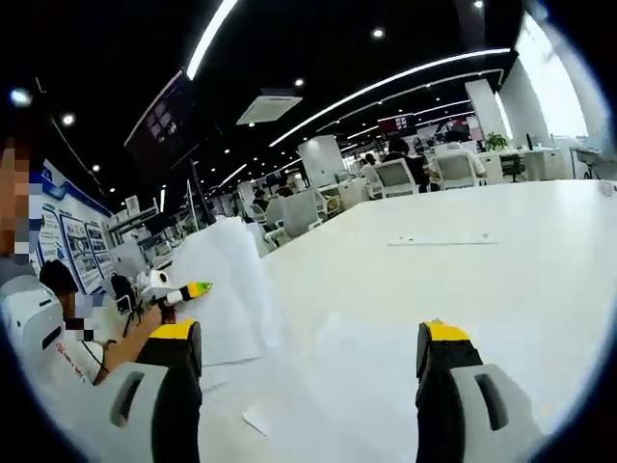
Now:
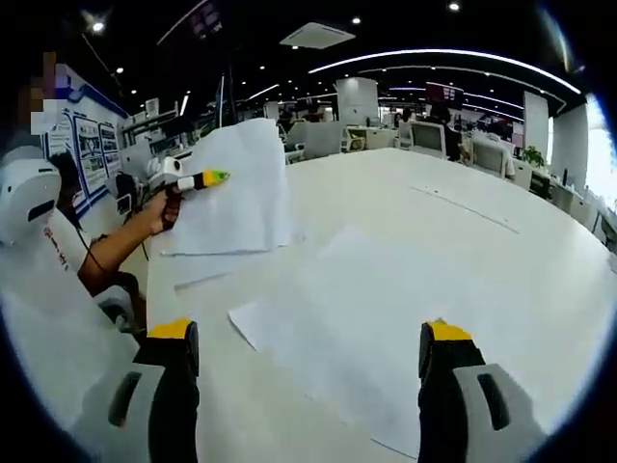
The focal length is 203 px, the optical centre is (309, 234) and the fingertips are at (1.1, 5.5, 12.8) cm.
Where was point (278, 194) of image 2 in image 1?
[260, 296]
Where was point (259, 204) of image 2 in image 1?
[245, 308]
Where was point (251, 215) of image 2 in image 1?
[239, 325]
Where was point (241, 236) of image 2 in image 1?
[235, 344]
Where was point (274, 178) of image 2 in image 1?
[253, 281]
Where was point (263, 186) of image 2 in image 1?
[245, 290]
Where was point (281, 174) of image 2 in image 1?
[259, 275]
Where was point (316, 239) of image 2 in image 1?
[305, 333]
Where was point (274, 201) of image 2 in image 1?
[258, 304]
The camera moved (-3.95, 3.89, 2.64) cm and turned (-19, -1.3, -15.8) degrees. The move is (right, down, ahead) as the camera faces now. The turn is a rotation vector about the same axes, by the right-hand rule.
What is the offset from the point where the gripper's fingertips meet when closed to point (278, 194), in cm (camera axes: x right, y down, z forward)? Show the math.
Same point in image 1: (260, 296)
Lens distortion: too large to triangulate
Depth ≈ 31.3 cm
Right of the camera ≈ -4.9 cm
Down from the camera ≈ -6.3 cm
Offset = (right, down, depth) − fingertips = (-4.9, -6.3, 31.3) − (1.1, 5.5, 12.8) = (-6.0, -11.8, 18.5) cm
Would the fingertips close on that exact spot? no
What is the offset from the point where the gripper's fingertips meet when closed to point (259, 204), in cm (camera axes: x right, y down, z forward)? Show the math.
Same point in image 1: (245, 308)
Lens distortion: too large to triangulate
Depth ≈ 30.9 cm
Right of the camera ≈ -7.7 cm
Down from the camera ≈ -4.7 cm
Offset = (right, down, depth) − fingertips = (-7.7, -4.7, 30.9) − (1.1, 5.5, 12.8) = (-8.8, -10.2, 18.1) cm
Would the fingertips close on that exact spot? no
